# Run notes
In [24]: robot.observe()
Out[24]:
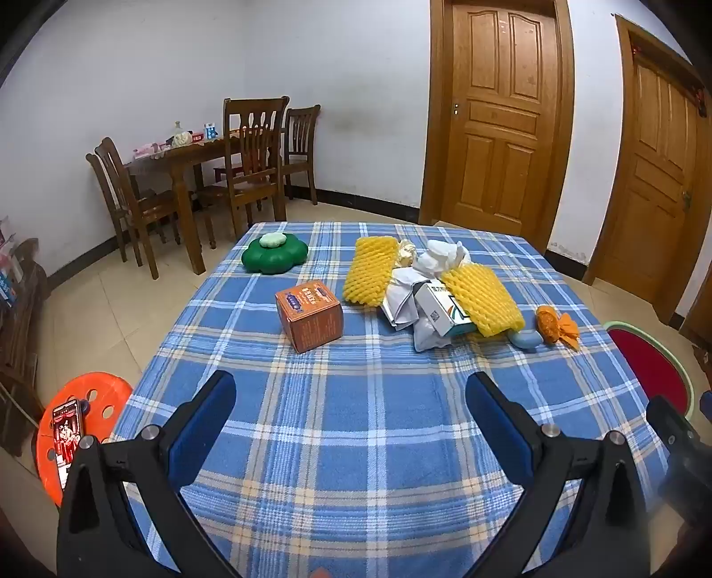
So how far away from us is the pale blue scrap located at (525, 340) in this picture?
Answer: Close to 9.4in.
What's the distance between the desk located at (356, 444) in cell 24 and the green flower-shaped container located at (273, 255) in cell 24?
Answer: About 10.3in.
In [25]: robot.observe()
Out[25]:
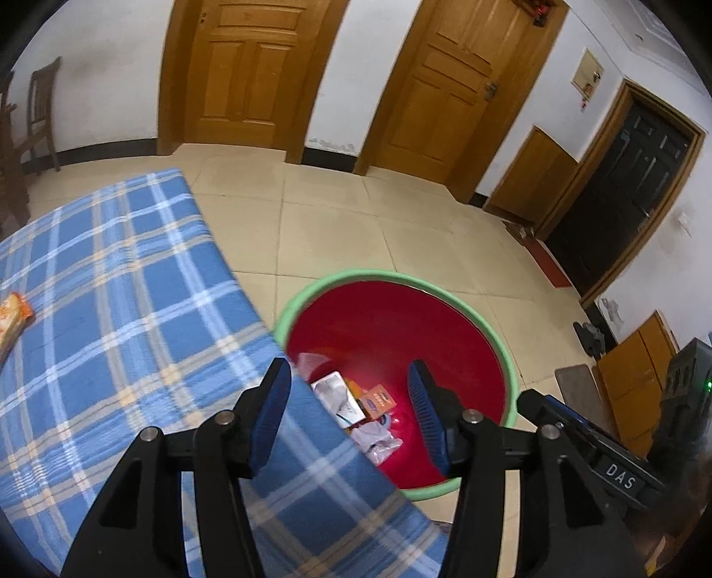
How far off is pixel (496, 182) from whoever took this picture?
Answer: I'd say 74.0in.
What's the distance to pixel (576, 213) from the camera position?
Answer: I'd say 73.3in.
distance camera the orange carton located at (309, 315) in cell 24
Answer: Maybe 9.2in.
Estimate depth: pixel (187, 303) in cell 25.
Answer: Close to 7.3in.
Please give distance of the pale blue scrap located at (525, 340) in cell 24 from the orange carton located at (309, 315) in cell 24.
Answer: 8.6in or so.
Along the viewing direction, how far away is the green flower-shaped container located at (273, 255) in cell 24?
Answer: That's 13.9in.
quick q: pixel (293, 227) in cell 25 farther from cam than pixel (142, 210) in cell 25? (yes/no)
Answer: Yes.
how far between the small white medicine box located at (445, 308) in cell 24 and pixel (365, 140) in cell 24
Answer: Somewhere around 81.4in.
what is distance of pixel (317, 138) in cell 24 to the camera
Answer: About 82.4in.
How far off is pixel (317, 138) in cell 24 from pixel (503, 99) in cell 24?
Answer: Roughly 61.1in.
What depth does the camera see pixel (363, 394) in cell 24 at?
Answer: Roughly 8.4in from the viewpoint.
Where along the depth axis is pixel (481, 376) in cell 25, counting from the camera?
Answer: Around 11.3in.
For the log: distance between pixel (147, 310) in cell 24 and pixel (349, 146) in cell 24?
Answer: Close to 73.7in.
